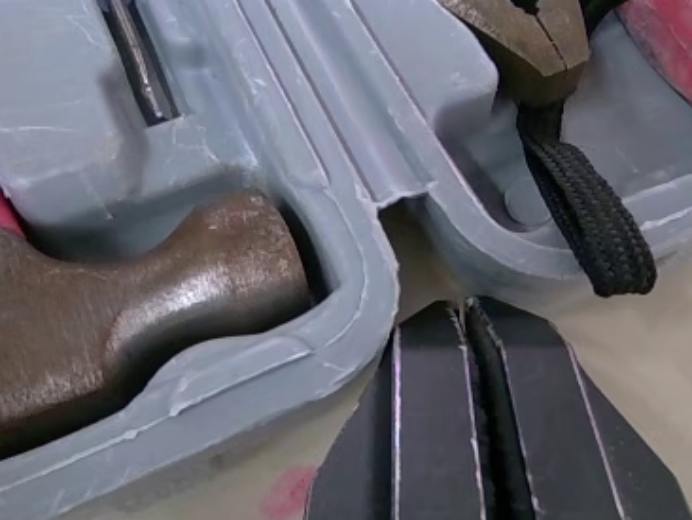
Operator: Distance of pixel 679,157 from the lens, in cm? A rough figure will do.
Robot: 12 centimeters
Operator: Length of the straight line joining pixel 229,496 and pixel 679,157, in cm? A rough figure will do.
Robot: 9 centimeters
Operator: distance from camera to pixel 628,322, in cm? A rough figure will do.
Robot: 11 centimeters
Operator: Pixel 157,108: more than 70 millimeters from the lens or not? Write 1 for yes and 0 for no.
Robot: 1
